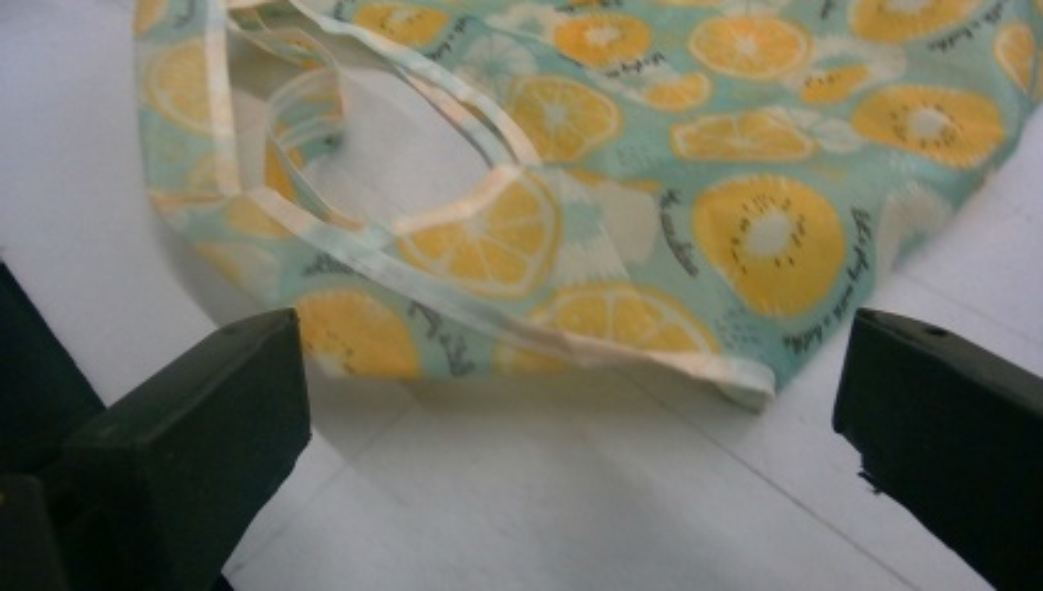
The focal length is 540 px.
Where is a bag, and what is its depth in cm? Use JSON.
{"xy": [734, 144], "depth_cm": 19.6}
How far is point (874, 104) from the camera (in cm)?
20.3
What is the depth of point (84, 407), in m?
0.153
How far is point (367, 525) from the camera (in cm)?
13.9
